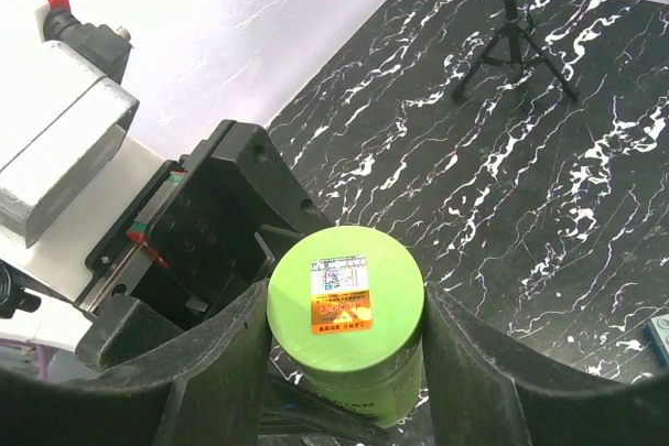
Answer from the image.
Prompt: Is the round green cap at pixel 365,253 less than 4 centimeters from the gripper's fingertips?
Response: yes

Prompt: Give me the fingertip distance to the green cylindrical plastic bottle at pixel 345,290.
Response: 16 millimeters, roughly.

